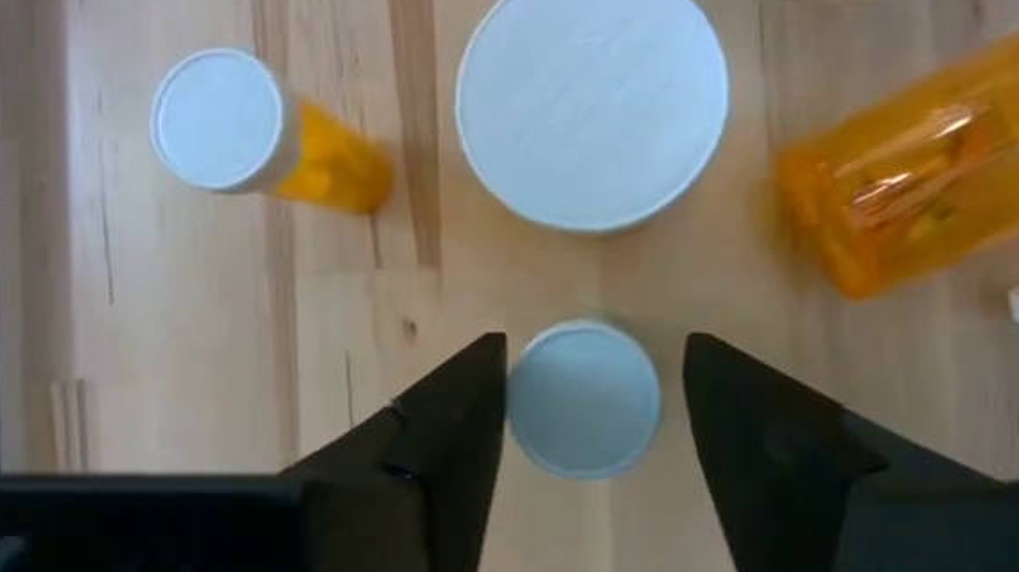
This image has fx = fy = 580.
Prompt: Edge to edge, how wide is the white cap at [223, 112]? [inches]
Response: The real-world width of the white cap at [223, 112] is close to 1.0 inches.

